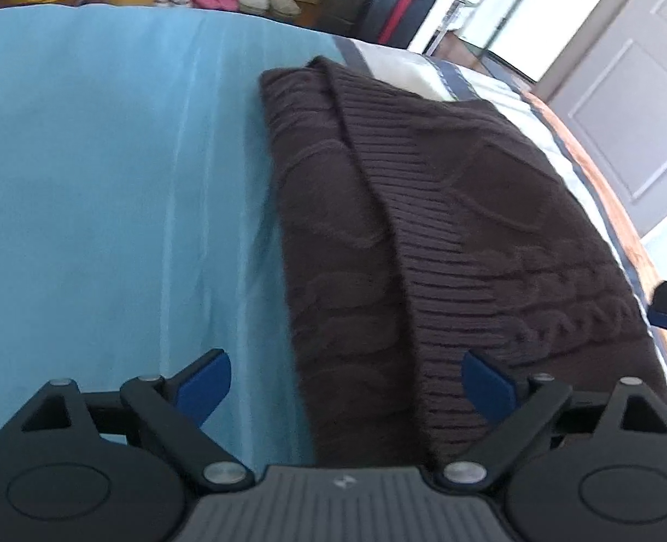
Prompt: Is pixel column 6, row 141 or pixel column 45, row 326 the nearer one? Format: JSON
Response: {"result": "pixel column 45, row 326"}

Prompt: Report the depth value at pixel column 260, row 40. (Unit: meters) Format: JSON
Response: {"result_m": 0.377}

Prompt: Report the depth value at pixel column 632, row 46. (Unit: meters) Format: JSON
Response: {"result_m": 1.258}

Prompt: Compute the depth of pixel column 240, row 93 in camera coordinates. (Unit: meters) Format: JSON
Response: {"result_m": 0.308}

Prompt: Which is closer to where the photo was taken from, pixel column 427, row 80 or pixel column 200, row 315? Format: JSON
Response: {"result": "pixel column 200, row 315"}

